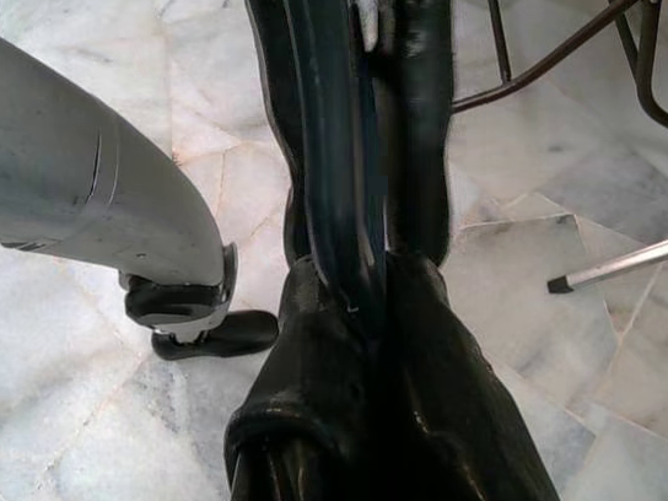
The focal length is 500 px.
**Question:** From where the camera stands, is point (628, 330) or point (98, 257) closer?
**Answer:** Point (98, 257)

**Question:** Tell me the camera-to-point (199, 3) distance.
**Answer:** 43.5in

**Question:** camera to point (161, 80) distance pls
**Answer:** 39.4in

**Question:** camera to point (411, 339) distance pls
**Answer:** 2.6in

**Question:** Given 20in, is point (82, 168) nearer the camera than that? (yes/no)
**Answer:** Yes

